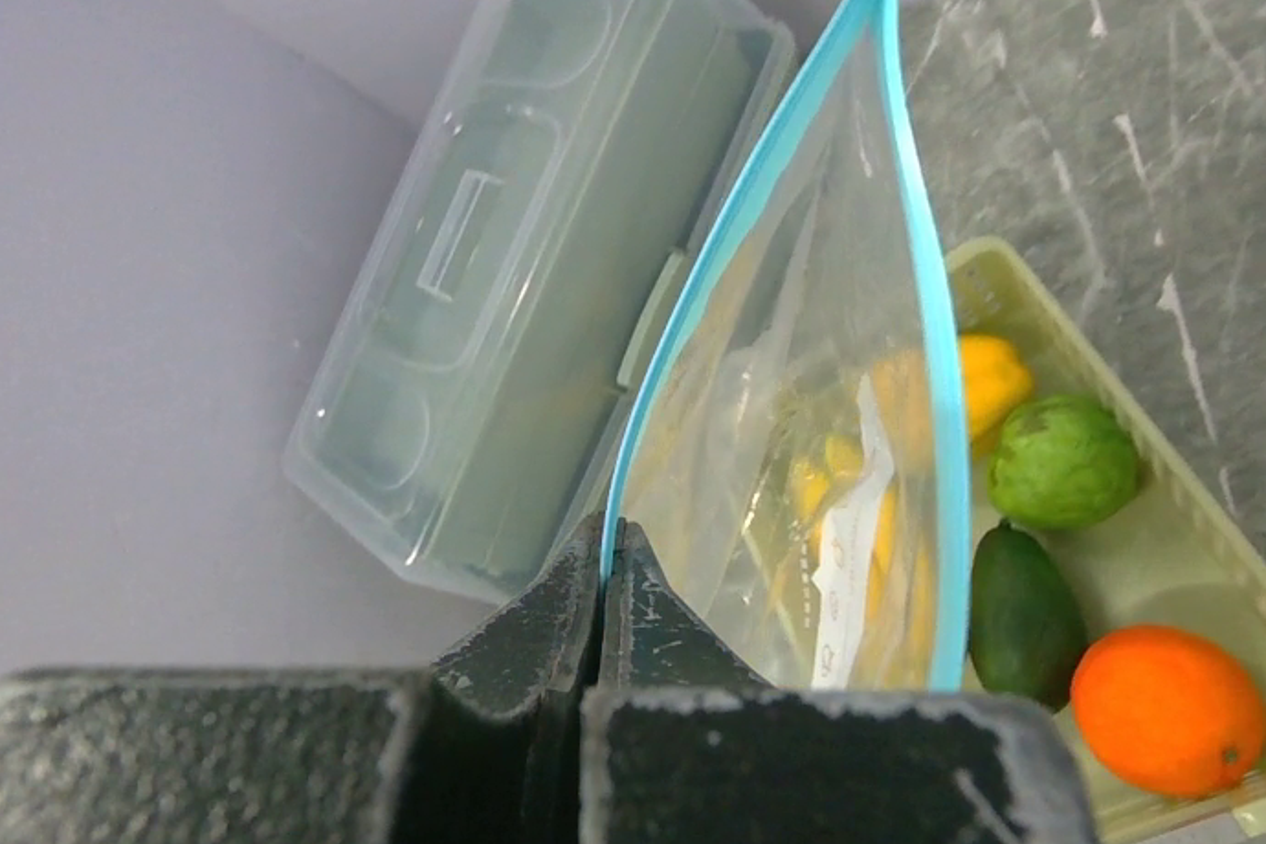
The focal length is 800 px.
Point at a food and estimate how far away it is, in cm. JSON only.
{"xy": [1063, 463], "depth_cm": 39.0}
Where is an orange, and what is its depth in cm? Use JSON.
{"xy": [1166, 692], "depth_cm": 34.3}
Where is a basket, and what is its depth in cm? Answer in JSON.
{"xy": [1166, 567], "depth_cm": 41.2}
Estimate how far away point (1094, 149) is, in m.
0.49
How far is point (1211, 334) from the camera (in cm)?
42.7
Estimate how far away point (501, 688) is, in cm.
7.3
